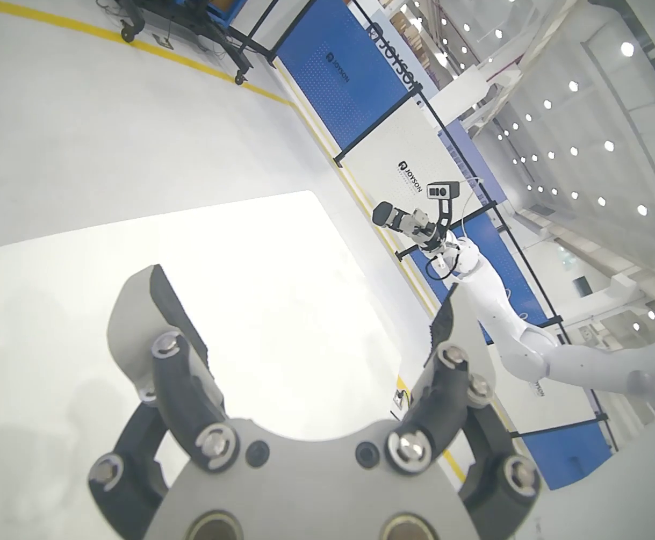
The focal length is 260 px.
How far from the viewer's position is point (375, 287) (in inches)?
93.33

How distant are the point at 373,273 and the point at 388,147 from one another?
1523 mm

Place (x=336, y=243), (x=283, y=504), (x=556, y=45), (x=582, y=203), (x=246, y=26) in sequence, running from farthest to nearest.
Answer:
(x=582, y=203), (x=556, y=45), (x=246, y=26), (x=336, y=243), (x=283, y=504)

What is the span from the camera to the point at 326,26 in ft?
9.147

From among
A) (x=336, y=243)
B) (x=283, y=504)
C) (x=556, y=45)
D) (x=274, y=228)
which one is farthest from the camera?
(x=556, y=45)

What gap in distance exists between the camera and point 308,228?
0.696 metres

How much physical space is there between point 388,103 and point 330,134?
29.94 inches

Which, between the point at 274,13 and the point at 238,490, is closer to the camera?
the point at 238,490

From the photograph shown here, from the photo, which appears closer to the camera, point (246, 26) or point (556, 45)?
point (246, 26)

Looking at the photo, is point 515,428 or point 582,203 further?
point 582,203

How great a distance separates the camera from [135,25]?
4.237 ft

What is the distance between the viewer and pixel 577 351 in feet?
1.747

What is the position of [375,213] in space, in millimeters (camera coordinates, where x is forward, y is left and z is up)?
(623, -114, 135)

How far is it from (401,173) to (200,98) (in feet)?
7.112

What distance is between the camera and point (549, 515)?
0.353 metres

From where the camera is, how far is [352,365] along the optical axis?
1.911 ft

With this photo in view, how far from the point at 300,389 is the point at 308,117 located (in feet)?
11.609

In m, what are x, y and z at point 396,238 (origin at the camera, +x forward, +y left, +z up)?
(3.343, -0.880, 0.405)

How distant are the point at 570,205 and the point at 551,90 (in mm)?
2440

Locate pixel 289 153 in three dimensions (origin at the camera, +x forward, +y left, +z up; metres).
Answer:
(2.330, 0.348, 1.059)

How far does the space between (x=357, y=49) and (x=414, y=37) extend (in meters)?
2.349

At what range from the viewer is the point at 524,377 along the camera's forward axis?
61.9cm

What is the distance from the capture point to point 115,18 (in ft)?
4.504
